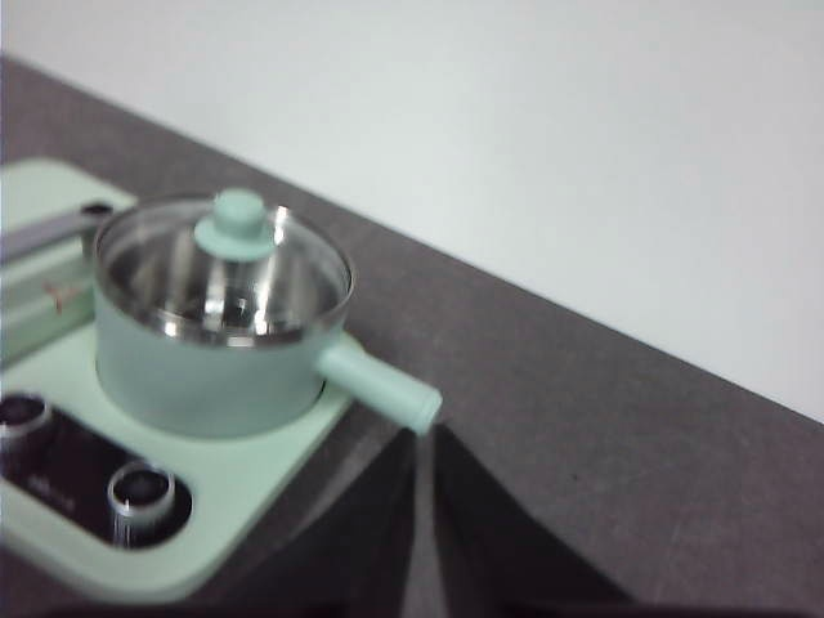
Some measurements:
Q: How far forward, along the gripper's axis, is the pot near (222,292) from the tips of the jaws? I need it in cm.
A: Roughly 28.1 cm.
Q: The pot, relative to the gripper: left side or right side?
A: Looks like left.
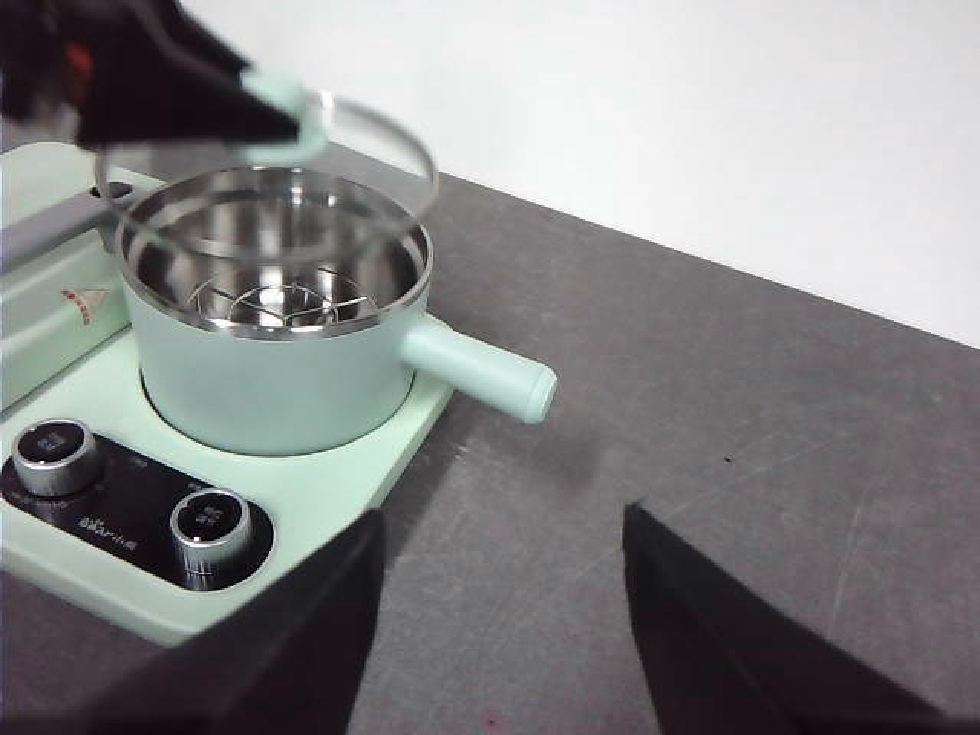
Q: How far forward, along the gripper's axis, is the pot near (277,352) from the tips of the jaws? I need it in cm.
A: Roughly 19.5 cm.
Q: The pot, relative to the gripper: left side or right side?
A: Looks like left.
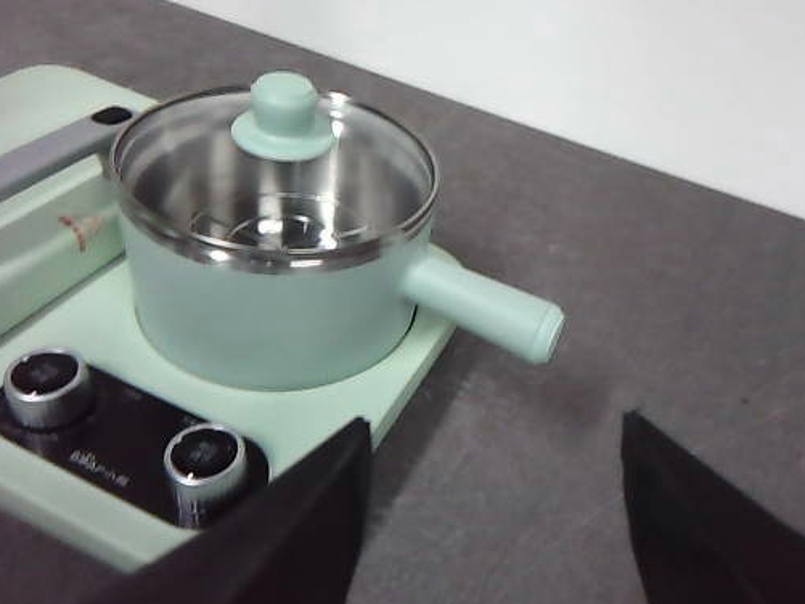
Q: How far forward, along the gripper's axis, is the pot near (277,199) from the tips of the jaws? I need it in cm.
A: Roughly 28.7 cm.
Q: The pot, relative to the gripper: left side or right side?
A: Looks like left.
